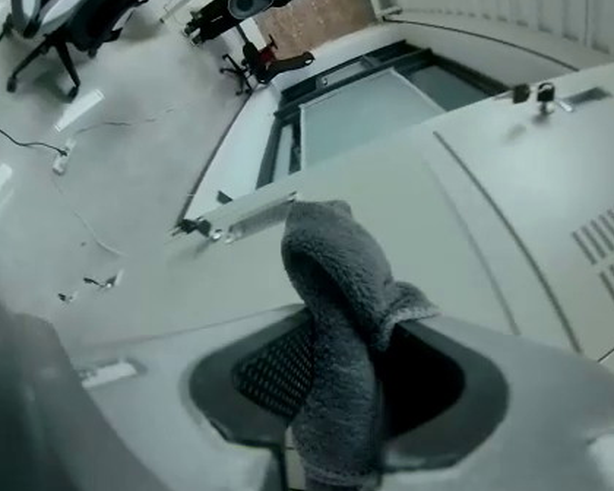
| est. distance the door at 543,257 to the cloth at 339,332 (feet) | 0.5 |
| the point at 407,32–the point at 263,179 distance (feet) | 10.3 |
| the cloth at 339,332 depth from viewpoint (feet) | 0.3 |
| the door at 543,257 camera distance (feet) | 0.3 |
